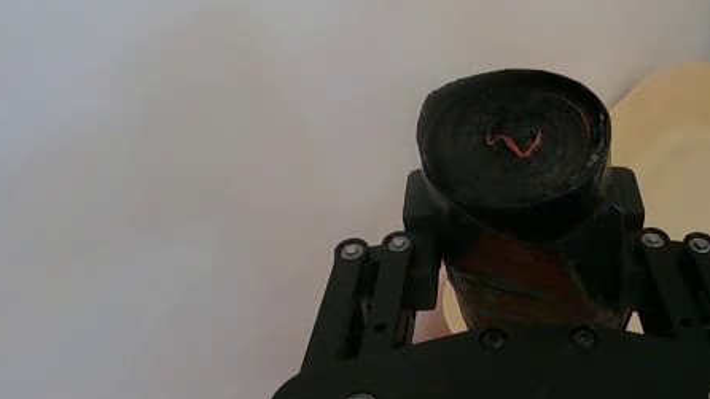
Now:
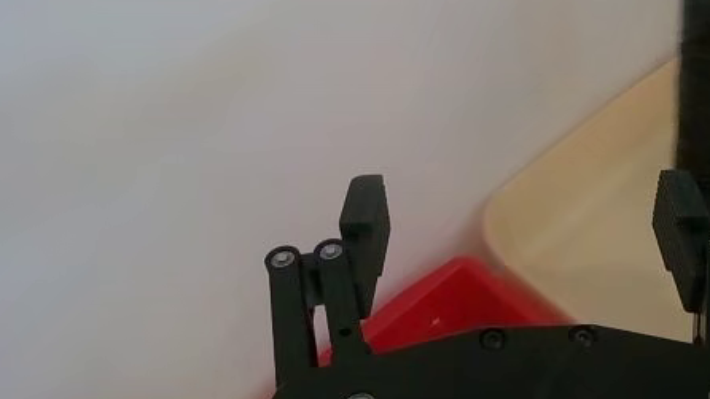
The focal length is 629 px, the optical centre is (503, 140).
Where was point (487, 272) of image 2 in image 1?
hidden
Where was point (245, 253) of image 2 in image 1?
[149, 395]
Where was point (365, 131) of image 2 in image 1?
[284, 225]
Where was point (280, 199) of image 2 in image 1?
[186, 323]
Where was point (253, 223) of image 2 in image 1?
[154, 358]
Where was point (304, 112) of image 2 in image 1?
[202, 217]
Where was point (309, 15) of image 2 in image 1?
[192, 105]
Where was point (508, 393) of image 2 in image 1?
on the gripper
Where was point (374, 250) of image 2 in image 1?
on the gripper
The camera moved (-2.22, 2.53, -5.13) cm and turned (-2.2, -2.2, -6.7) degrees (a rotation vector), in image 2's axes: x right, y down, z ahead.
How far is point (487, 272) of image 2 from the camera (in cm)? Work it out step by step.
In image 1: hidden, so can't triangulate
Depth by eye ≈ 46.7 cm
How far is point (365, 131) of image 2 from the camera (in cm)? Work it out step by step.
In image 1: (284, 225)
Lens distortion: small
With the camera's turn undone = (284, 225) rotated by (2.2, 2.2, 6.7) degrees = (305, 175)
Parallax in x = 305 − 365 = -60 px
Pixels from centre = 305 − 503 = -198 px
Depth = (focal length × move right − pixels from centre × move ahead) ÷ parallax = (629 × (-2.22) − (-198) × (-5.13)) ÷ (-60) = (-1396.38 − 1015.74) ÷ (-60) = -2412.12 ÷ (-60) = 40.2 cm
